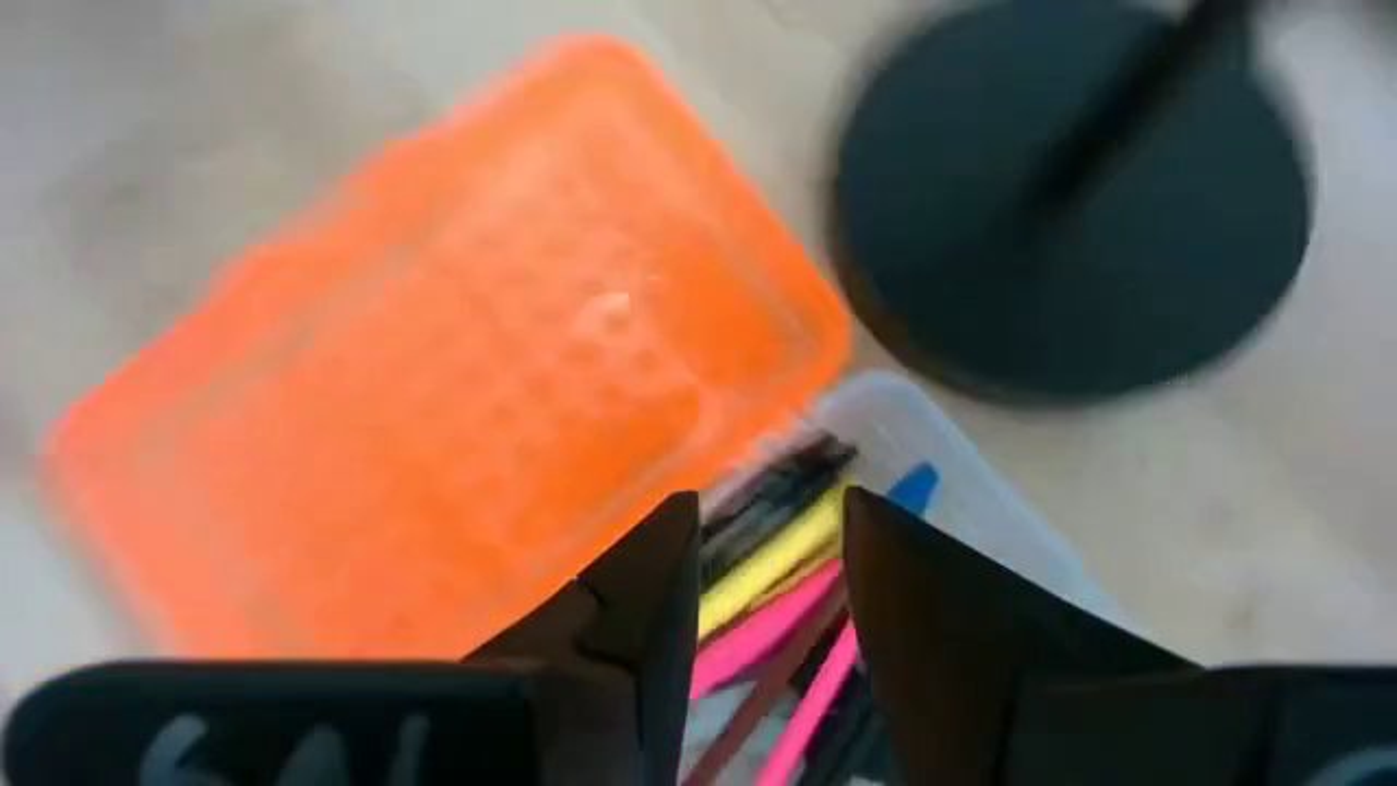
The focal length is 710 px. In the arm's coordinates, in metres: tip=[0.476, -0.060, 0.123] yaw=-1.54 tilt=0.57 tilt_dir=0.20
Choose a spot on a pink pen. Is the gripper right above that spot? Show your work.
Pink pen: at (738, 647)
Where the gripper would land: (772, 527)
Error right in the image ≈ -0.010 m
Error up in the image ≈ -0.033 m
Image right, in the arm's axes = (cos(yaw), sin(yaw)) = (cos(-1.54), sin(-1.54)) = (0.031, -1.000)
Image up, in the arm's axes = (-sin(yaw), cos(yaw)) = (1.000, 0.031)
Move = error right × image right + error up × image up = -0.010 × (0.031, -1.000) + (-0.033) × (1.000, 0.031) = (-0.033, 0.009) m
New position = tip + move = (0.476, -0.060) + (-0.033, 0.009) = (0.443, -0.051) m
Distance to move = √((-0.033)² + 0.009²) = 0.034 m
Lined up (within 0.02 m)? 0.034 ≥ 0.02, so no
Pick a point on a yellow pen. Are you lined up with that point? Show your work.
Yellow pen: at (813, 531)
Where the gripper would land: (772, 527)
Error right in the image ≈ 0.011 m
Error up in the image ≈ -0.001 m
Image right, in the arm's axes = (cos(yaw), sin(yaw)) = (cos(-1.54), sin(-1.54)) = (0.031, -1.000)
Image up, in the arm's axes = (-sin(yaw), cos(yaw)) = (1.000, 0.031)
Move = error right × image right + error up × image up = 0.011 × (0.031, -1.000) + (-0.001) × (1.000, 0.031) = (-0.001, -0.011) m
New position = tip + move = (0.476, -0.060) + (-0.001, -0.011) = (0.475, -0.071) m
Distance to move = √((-0.001)² + (-0.011)²) = 0.011 m
Lined up (within 0.02 m)? 0.011 < 0.02, so yes
